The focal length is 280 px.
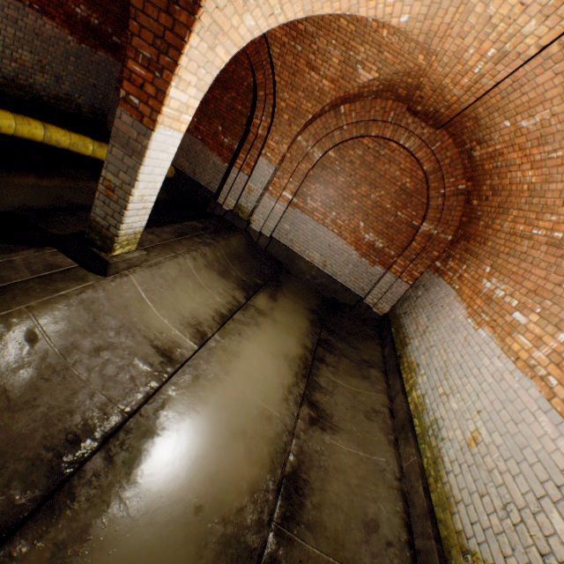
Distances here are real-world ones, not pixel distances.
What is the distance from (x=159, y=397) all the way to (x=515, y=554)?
3367mm

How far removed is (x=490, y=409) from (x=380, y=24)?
17.1 ft

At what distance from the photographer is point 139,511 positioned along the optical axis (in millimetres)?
2266

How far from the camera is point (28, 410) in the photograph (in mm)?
2254

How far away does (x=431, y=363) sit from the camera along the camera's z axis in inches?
179

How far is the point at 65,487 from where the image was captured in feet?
7.05

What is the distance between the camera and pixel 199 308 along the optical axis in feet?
14.7

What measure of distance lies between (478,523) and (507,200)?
443 centimetres

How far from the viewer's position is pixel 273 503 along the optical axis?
9.25ft

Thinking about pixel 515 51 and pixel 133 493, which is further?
pixel 515 51

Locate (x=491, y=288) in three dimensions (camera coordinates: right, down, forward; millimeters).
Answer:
(3160, 100, 4258)

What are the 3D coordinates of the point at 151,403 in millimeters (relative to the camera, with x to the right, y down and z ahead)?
(-1400, 1297, 3018)

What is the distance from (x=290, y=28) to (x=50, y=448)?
6.92m

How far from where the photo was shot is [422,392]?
4293 millimetres

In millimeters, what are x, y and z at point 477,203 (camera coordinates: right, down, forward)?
(3926, -1586, 5672)

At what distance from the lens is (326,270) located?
8.13 meters

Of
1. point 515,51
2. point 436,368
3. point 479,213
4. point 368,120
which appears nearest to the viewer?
point 515,51

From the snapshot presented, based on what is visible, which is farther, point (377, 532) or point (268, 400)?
point (268, 400)

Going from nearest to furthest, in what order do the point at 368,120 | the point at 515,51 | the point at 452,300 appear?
the point at 515,51 < the point at 452,300 < the point at 368,120

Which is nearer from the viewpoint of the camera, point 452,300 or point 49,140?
point 452,300

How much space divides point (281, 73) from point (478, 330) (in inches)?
241

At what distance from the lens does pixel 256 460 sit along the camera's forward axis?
3129 mm

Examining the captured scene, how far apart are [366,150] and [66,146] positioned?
6784 mm
